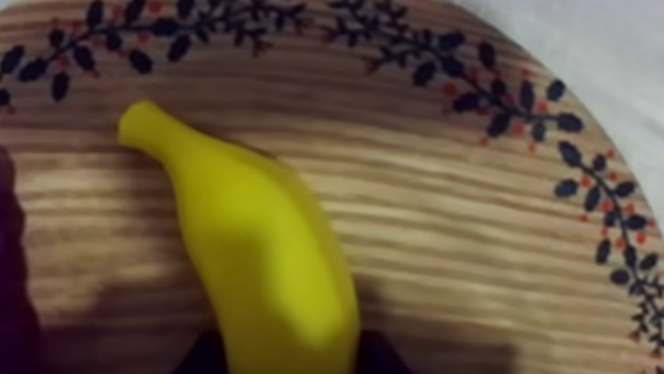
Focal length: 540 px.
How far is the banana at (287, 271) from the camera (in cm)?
12.3
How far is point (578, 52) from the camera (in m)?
0.144
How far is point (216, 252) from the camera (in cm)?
11.7
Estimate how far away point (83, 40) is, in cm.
12.1
